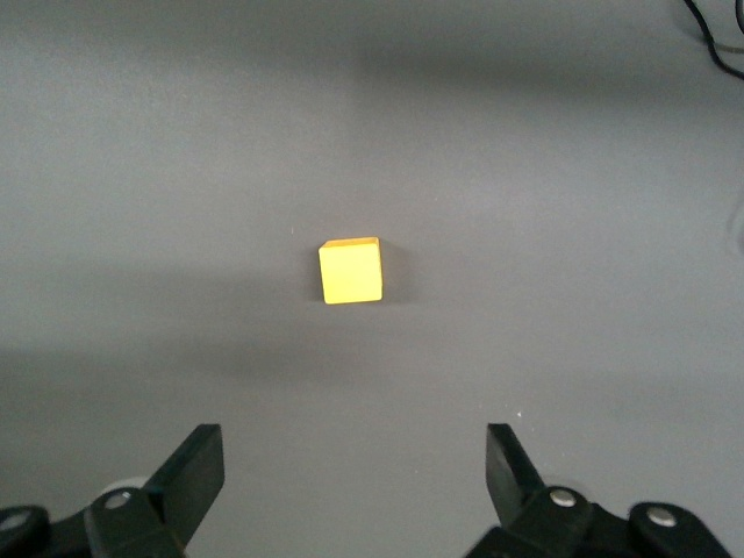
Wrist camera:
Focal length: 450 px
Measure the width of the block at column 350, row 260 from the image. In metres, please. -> 0.051
